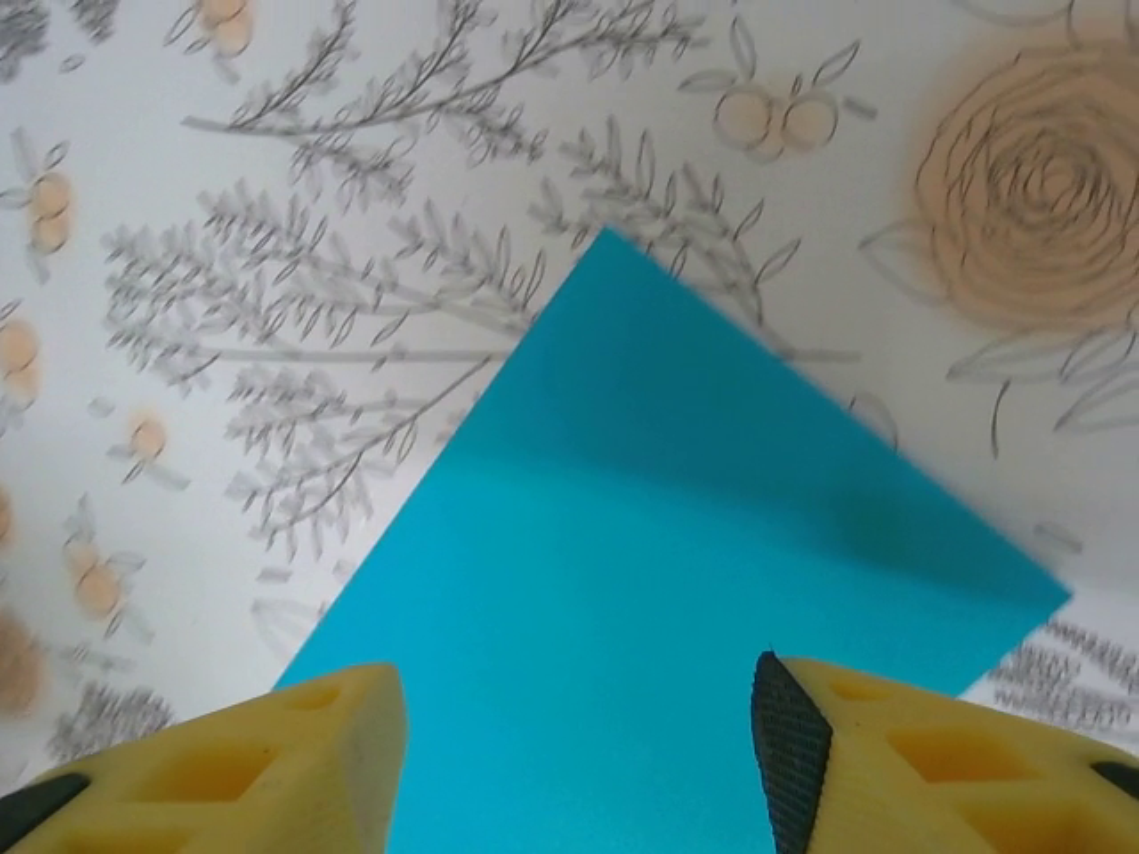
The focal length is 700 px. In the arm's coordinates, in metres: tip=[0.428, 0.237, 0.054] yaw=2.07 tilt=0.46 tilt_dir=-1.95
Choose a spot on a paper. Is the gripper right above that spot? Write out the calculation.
Paper: pixel (677, 588)
Spot straight below the gripper: (640, 601)
Offset right in the picture ≈ 0.007 m
Offset up in the picture ≈ 0.003 m
Picture right, in the arm's axes = (cos(yaw), sin(yaw)) = (cos(2.07), sin(2.07)) = (-0.479, 0.878)
Picture up, in the arm's axes = (-sin(yaw), cos(yaw)) = (-0.878, -0.479)
Move = offset right × picture right + offset up × picture up = 0.007 × (-0.479, 0.878) + 0.003 × (-0.878, -0.479) = (-0.006, 0.005) m
Goal = tip + move = (0.428, 0.237) + (-0.006, 0.005) = (0.422, 0.242) m
Distance to move = √((-0.006)² + 0.005²) = 0.008 m
Lined up (within 0.02 m)? 0.008 < 0.02, so yes
